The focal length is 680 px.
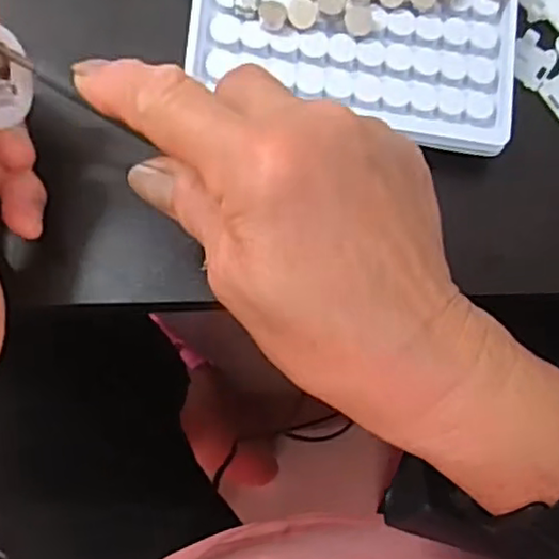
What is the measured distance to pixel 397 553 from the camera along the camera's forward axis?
323 millimetres

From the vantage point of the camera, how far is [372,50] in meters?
0.30

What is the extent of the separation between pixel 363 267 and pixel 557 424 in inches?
3.28

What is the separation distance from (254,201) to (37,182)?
0.391 feet

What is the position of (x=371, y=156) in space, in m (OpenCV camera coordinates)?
(0.029, -0.035, 0.214)

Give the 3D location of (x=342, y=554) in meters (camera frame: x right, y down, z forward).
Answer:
(0.032, 0.137, 0.322)

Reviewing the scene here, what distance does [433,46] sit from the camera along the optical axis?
30.1cm

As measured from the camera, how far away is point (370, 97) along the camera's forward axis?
11.51 inches

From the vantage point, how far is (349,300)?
7.76 inches

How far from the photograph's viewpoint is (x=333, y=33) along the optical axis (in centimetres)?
29.9

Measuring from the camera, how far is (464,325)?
21.6 centimetres

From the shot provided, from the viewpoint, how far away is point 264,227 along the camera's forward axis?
7.71 inches

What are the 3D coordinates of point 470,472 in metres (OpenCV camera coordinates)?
(0.064, 0.064, 0.214)

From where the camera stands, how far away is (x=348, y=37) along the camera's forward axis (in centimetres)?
29.8
